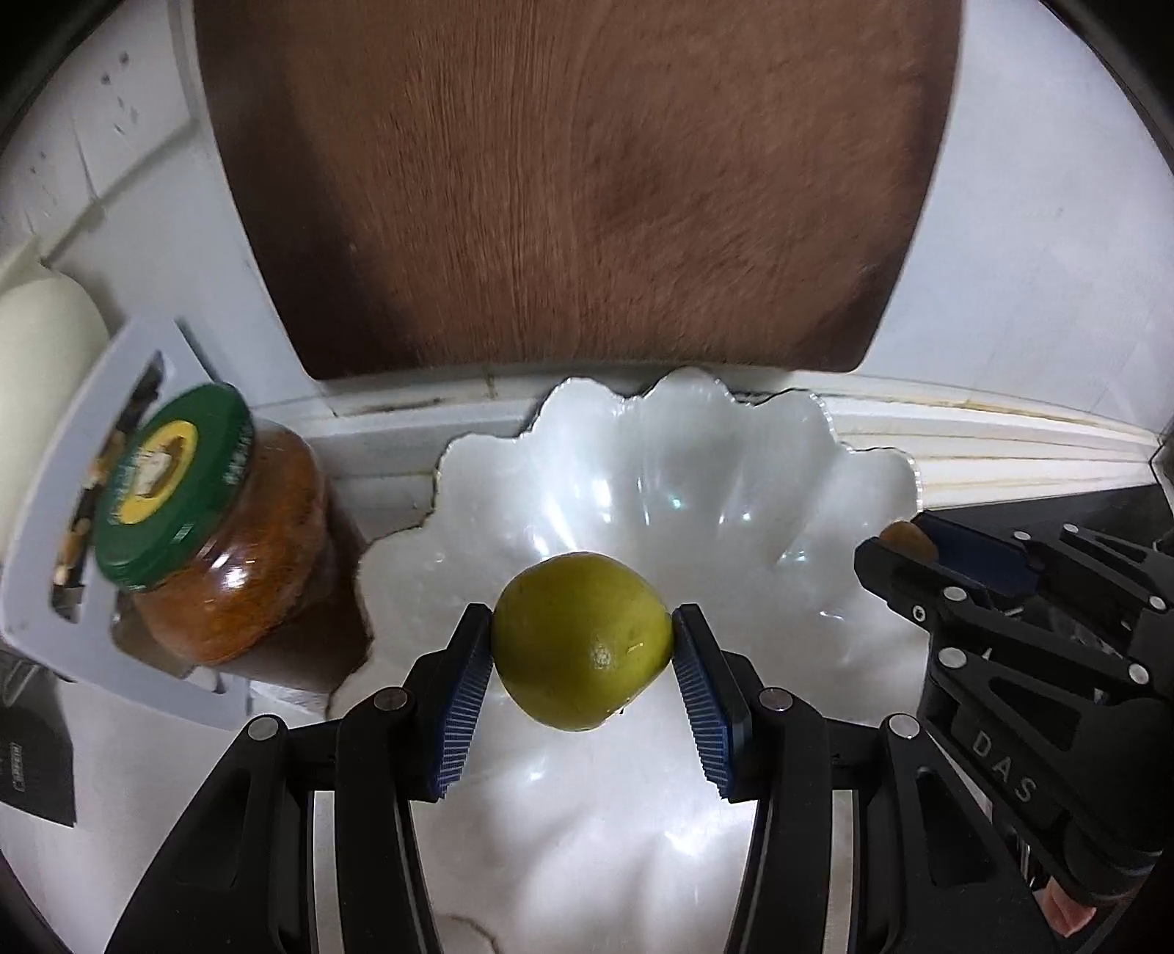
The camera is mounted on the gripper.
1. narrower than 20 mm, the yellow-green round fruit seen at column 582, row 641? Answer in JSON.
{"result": false}
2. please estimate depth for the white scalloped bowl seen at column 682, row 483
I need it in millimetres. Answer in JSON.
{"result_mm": 236}
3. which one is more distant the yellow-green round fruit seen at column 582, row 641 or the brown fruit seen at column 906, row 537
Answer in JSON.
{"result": "brown fruit"}
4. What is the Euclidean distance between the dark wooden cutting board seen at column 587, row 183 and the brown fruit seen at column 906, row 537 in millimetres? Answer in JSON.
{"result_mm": 160}
